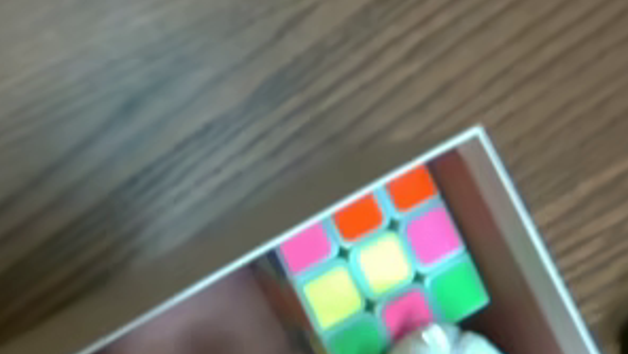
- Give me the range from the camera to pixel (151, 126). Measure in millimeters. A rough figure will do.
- Roughly 253 mm.
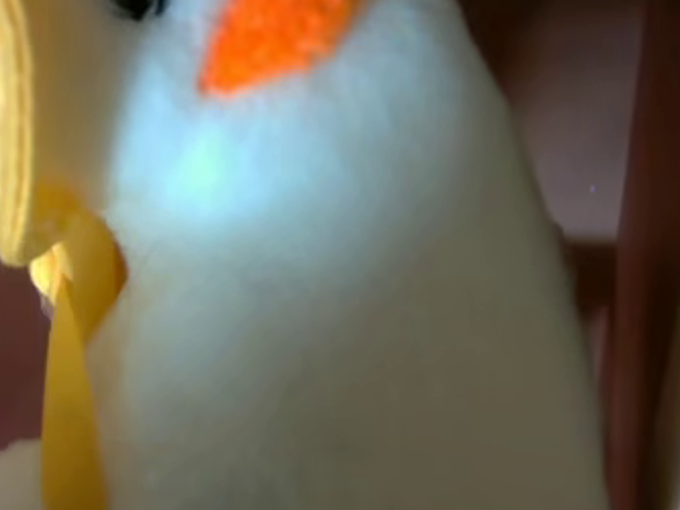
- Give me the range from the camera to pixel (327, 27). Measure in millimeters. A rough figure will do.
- Roughly 68 mm.
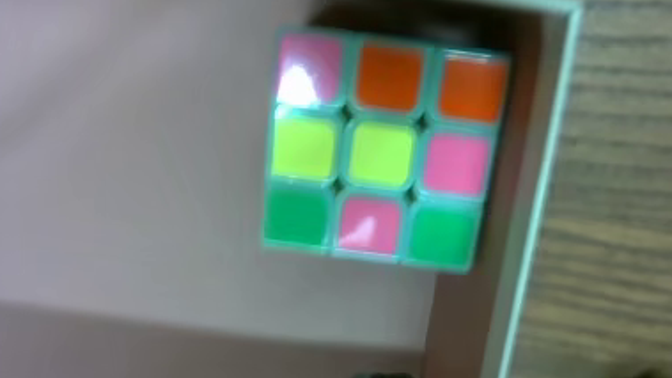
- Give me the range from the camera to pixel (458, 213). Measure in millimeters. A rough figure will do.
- Roughly 143 mm.
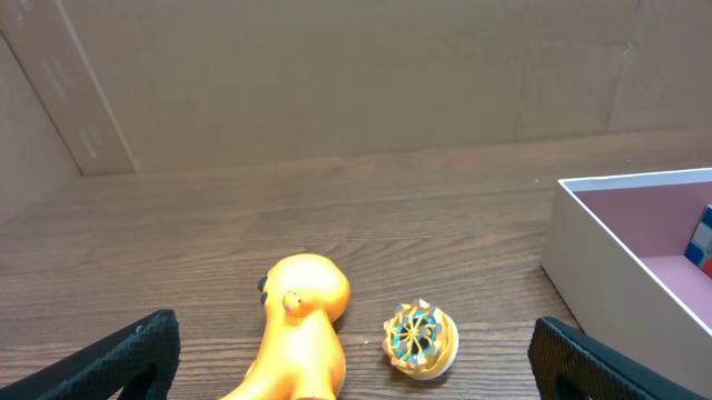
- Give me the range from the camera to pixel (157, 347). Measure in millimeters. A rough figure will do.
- Roughly 85 mm.
